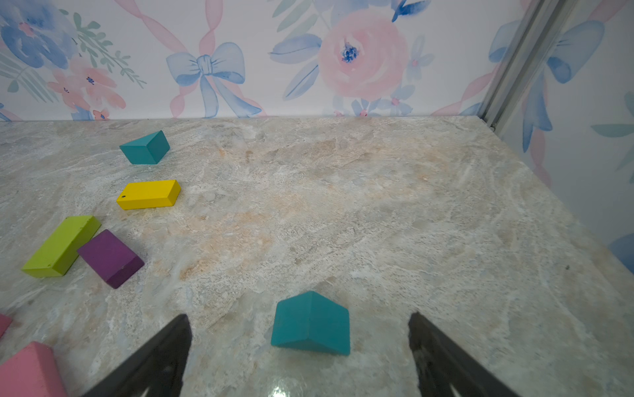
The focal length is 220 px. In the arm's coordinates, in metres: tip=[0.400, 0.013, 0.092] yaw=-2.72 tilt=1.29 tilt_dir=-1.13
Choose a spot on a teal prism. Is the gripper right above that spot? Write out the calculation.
Teal prism: pixel (310, 323)
Going straight down, the gripper lands at: (309, 374)
Gap right in the image ≈ 0.001 m
Gap up in the image ≈ 0.020 m
Image right, in the arm's axes = (cos(yaw), sin(yaw)) = (cos(-2.72), sin(-2.72)) = (-0.912, -0.409)
Image up, in the arm's axes = (-sin(yaw), cos(yaw)) = (0.409, -0.912)
Move = gap right × image right + gap up × image up = 0.001 × (-0.912, -0.409) + 0.020 × (0.409, -0.912) = (0.007, -0.019) m
Target = tip + move = (0.400, 0.013) + (0.007, -0.019) = (0.407, -0.006) m
Length of the move = √(0.007² + (-0.019)²) = 0.02025 m
Lined up (within 0.02 m)? 0.02025 ≥ 0.02, so no
